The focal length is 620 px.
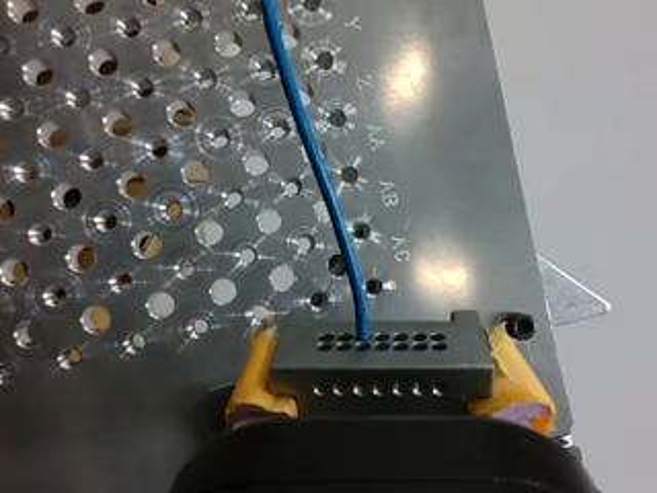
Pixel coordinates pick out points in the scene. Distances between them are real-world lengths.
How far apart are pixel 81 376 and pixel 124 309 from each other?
0.025m

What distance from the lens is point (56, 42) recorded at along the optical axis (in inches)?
8.09

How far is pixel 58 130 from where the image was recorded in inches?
8.05

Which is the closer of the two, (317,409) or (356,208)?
(317,409)

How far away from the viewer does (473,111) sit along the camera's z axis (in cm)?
22.1

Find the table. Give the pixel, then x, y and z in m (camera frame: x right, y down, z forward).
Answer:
(89, 206), at (-0.076, -0.013, 0.204)

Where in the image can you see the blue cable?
(319,175)

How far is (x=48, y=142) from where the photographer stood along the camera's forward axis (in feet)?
0.671

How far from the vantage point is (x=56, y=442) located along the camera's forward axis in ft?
0.654

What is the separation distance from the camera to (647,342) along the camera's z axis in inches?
9.59

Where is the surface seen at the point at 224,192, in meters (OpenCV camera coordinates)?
(-0.034, -0.018, 0.209)

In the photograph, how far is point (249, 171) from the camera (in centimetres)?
21.0

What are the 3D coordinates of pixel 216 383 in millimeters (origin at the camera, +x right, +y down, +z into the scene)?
(-37, 45, 206)

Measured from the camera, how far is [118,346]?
0.665ft

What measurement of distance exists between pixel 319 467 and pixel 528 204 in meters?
0.187

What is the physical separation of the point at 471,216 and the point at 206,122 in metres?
0.097

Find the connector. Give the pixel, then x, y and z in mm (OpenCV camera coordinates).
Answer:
(380,360), at (9, 21, 111)

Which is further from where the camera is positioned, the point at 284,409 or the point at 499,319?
the point at 499,319

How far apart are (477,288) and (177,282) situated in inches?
4.06
